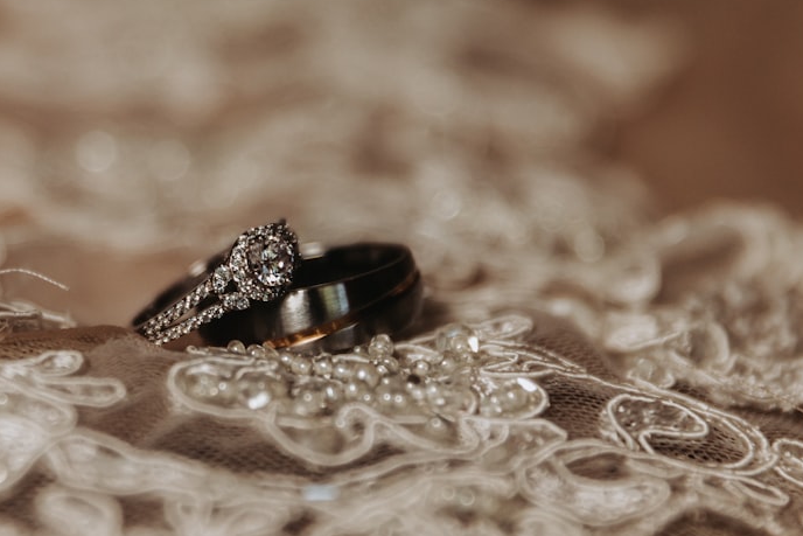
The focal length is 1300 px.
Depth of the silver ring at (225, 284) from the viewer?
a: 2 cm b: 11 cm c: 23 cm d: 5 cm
b
